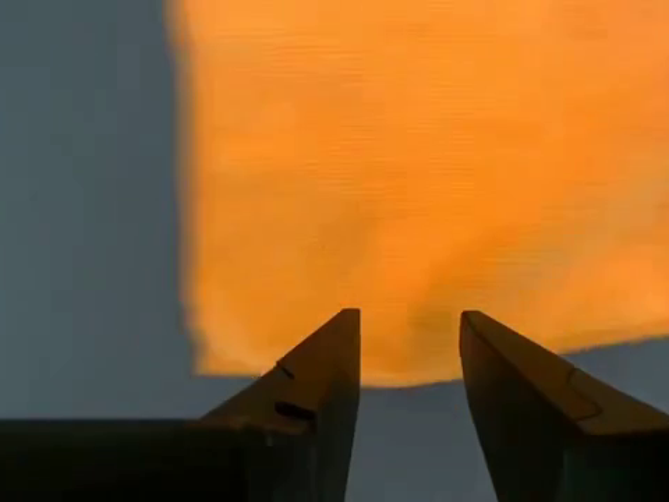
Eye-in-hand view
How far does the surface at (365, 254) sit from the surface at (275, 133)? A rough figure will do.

~2 inches

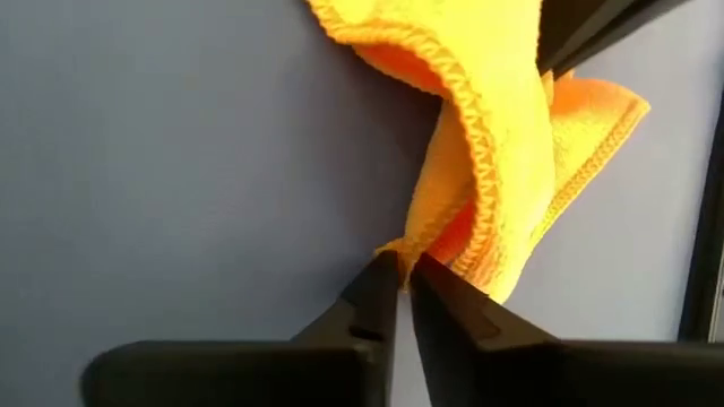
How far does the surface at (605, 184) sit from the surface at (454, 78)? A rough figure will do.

~6 inches

